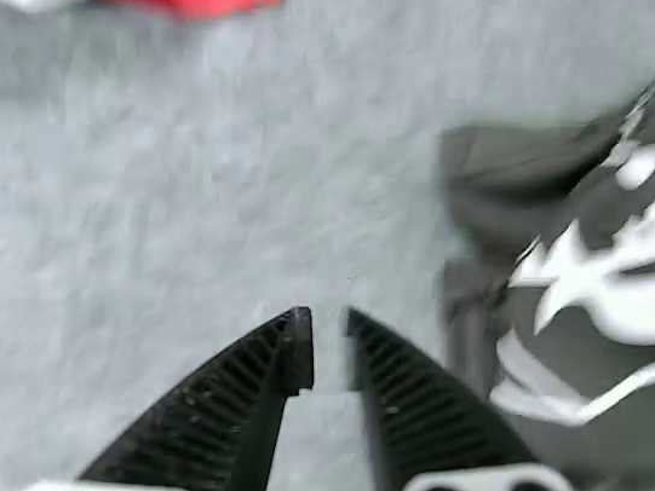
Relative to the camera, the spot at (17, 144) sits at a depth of twenty-three centimetres.
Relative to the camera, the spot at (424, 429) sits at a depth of nine centimetres.
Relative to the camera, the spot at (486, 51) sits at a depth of twenty-three centimetres.
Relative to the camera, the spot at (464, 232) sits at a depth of twenty-three centimetres.
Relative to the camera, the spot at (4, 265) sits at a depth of twenty-three centimetres.
